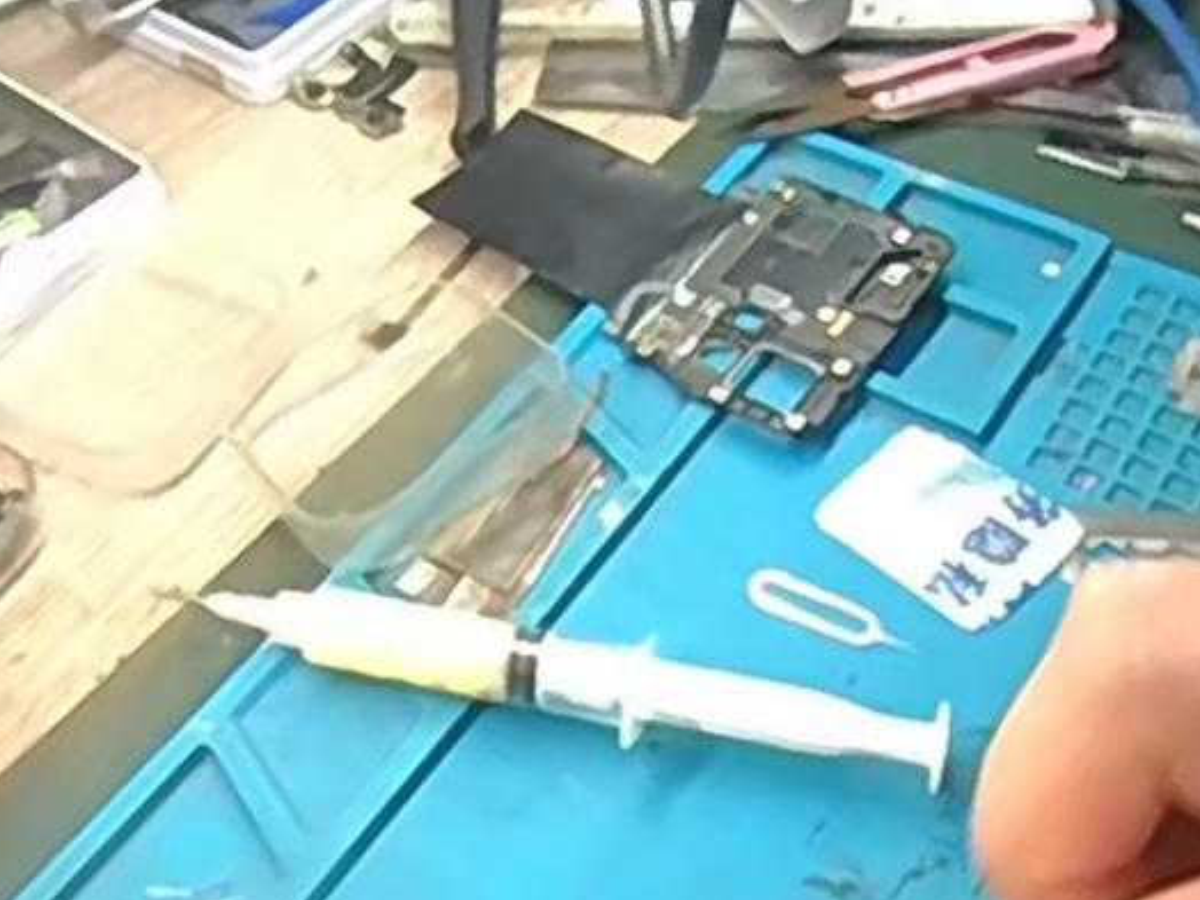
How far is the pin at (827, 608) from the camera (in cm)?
31.2
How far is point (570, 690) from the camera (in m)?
0.29
